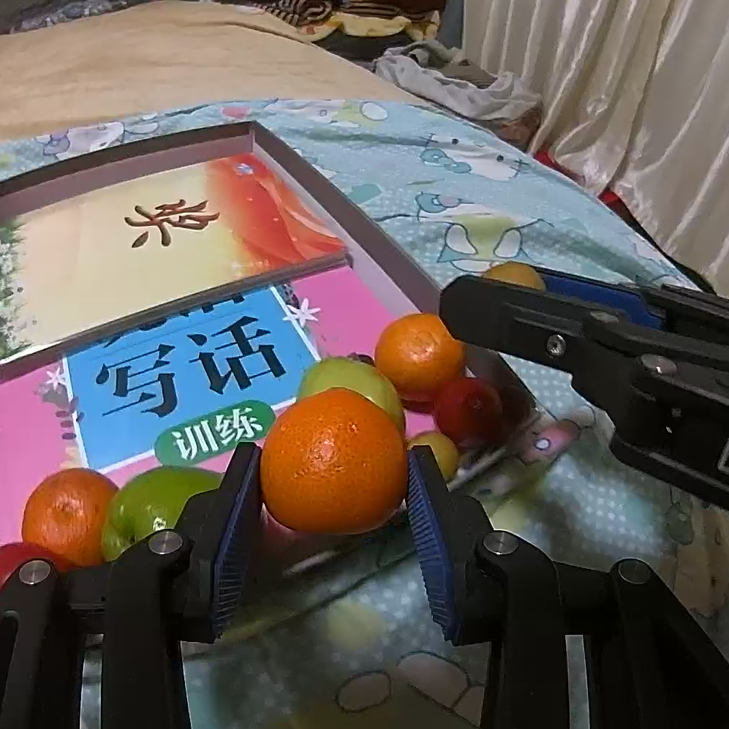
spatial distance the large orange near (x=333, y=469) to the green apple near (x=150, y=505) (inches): 2.0
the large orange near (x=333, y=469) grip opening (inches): 1.4
